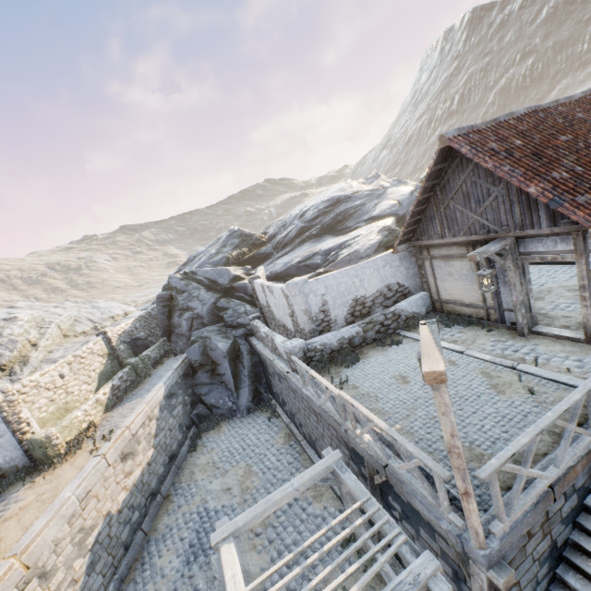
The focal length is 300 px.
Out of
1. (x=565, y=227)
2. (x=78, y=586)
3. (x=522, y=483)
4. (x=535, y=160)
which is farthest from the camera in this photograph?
(x=78, y=586)

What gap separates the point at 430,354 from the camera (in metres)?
3.92

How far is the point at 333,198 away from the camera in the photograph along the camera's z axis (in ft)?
84.8

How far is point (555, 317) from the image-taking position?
29.3ft

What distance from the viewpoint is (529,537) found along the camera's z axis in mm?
4730

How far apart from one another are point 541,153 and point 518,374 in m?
5.44

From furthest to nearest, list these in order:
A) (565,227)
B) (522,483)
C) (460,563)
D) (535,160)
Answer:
(535,160) > (565,227) > (460,563) > (522,483)

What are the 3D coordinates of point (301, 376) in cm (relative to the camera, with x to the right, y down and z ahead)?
(20, 263, 963)

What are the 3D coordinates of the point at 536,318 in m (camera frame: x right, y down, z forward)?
(7.00, 0.66, 8.57)

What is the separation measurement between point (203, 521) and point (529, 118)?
16.3 meters

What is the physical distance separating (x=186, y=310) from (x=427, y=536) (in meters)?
16.1

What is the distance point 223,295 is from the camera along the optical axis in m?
18.9

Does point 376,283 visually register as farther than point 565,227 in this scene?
Yes

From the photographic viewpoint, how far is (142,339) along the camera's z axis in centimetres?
1866

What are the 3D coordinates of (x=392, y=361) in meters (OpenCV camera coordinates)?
(3.18, 2.16, 9.65)

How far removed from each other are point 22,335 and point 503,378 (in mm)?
24652

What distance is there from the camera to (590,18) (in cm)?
6281

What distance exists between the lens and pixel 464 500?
404 centimetres

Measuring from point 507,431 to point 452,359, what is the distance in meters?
2.95

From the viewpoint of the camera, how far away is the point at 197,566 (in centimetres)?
885

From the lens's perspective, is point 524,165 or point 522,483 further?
point 524,165

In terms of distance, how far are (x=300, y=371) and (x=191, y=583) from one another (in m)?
6.65

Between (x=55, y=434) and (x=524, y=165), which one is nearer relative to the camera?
(x=524, y=165)
